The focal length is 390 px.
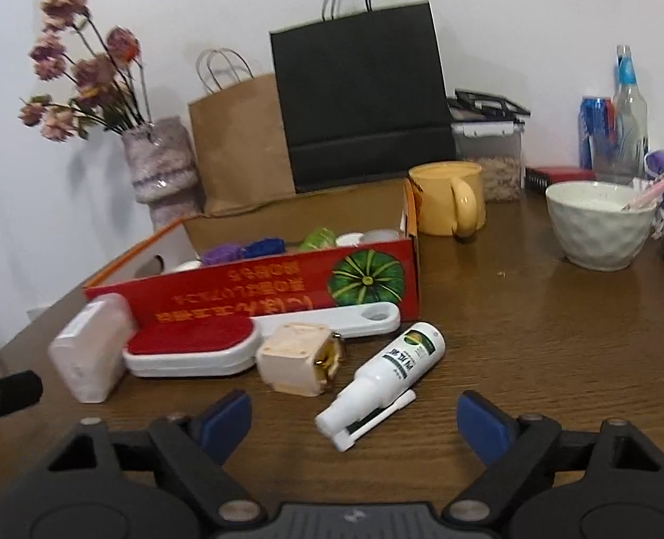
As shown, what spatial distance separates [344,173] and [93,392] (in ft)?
1.52

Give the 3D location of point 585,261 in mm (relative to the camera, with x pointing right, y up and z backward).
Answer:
(243, 13, -321)

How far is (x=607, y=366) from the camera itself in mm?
206

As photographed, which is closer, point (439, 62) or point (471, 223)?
point (471, 223)

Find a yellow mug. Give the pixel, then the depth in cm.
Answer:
[451,198], 44.6 cm

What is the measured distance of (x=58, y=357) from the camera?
0.27 metres

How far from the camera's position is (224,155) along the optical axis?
68.6 cm

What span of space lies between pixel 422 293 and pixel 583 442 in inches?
10.82

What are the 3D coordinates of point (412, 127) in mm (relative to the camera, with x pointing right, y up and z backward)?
(116, 212, -547)

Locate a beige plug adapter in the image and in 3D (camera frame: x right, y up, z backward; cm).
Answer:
(300,358), at (-1.9, -5.5, -23.7)

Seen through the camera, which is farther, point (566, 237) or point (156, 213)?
point (156, 213)

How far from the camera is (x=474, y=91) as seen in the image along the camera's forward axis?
0.60 meters

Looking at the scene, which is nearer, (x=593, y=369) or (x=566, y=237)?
(x=593, y=369)

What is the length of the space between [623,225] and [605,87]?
45.2 centimetres

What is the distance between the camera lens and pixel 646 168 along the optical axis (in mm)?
366

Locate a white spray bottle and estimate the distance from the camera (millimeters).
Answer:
[387,377], 216 millimeters

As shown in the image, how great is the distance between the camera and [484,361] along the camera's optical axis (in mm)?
244

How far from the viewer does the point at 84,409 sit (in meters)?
0.28

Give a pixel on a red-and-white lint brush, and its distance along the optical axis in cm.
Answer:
(192, 350), 28.2 cm

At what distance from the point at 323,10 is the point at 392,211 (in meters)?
0.41

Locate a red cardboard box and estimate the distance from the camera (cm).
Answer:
(271, 292), 31.3 cm

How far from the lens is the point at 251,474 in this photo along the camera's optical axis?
195mm

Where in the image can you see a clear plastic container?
(87,353)
